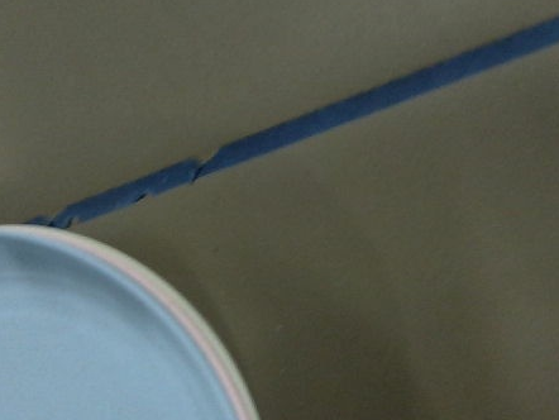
Q1. Distance of the spot at pixel (x=161, y=196) from the lens?
A1. 10.4in.

Q2. The spot at pixel (x=201, y=168) is how far from the camera?
A2. 10.2in.

Q3. Find the distance between the spot at pixel (x=277, y=366) and the camera.
A3. 10.0in.

Q4. If I'm looking through this camera, how far away is the spot at pixel (x=82, y=302)?
A4. 10.0in.

Q5. Checking: how far is the spot at pixel (x=147, y=3) from my camera right now?
A5. 10.3in.

